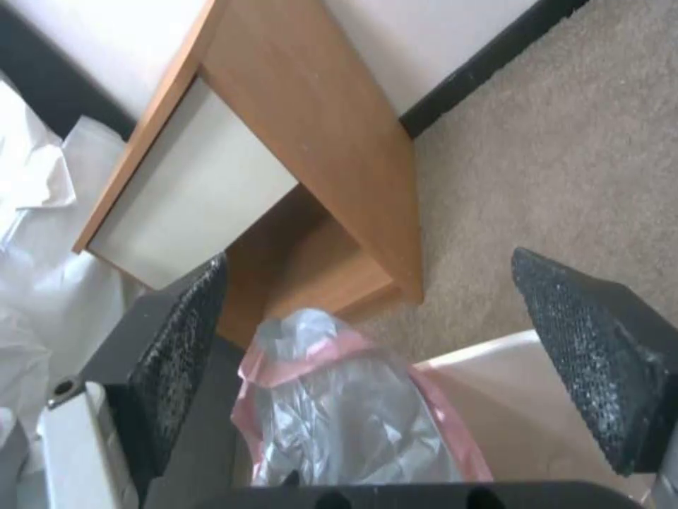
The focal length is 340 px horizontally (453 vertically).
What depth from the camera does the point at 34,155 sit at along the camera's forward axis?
645 mm

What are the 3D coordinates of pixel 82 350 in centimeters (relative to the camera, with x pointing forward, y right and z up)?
(58.2, -44.0, -12.3)

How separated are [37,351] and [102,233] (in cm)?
15.3

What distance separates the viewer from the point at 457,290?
1.845ft

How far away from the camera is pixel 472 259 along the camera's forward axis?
1.854 ft

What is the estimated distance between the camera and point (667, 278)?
15.05 inches

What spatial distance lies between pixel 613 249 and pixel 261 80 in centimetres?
47.2

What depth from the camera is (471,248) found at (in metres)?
0.576

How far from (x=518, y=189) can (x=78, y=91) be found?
2.945 feet

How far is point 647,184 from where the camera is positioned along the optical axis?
17.01 inches

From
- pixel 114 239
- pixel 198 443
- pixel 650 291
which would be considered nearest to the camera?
pixel 650 291

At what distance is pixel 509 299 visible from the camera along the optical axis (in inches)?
19.50

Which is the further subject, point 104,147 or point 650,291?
point 104,147

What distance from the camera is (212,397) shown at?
0.794 meters

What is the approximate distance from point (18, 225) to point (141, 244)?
0.238 metres

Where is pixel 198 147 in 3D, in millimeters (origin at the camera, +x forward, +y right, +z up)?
(421, -174, 99)

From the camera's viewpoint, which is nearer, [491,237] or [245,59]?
[245,59]
